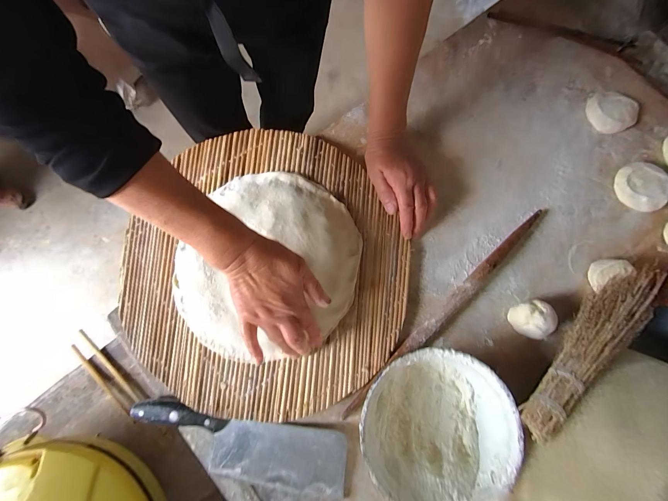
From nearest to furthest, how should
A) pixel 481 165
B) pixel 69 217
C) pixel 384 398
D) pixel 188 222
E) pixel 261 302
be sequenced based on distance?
pixel 188 222 → pixel 261 302 → pixel 384 398 → pixel 481 165 → pixel 69 217

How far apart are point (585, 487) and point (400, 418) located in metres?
0.181

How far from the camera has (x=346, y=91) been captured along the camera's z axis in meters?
1.233

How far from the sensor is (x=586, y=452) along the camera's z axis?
29.9cm

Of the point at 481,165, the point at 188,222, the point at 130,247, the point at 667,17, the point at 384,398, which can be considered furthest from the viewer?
the point at 667,17

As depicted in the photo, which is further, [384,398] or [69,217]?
[69,217]

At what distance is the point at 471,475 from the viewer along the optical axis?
1.163 ft

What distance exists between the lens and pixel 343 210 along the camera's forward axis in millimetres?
432

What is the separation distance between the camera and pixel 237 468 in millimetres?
391

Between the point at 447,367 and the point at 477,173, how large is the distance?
0.949ft

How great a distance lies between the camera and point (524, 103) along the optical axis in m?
0.490

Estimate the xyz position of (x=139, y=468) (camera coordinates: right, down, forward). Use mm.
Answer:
(-273, 306, 429)

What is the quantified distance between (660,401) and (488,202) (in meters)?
0.287

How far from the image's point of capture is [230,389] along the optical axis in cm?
39.1

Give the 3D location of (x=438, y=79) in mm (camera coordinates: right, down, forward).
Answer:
(171, -278, 498)

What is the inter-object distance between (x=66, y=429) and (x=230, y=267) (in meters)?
0.451

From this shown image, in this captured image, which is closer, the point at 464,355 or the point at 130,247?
the point at 464,355

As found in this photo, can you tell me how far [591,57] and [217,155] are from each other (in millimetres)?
624

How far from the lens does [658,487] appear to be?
0.253 m

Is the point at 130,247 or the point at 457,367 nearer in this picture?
the point at 457,367

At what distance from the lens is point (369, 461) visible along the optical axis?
33.6 cm

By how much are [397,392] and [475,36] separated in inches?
22.41

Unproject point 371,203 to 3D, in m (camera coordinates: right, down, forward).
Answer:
(0.054, -0.068, 0.439)
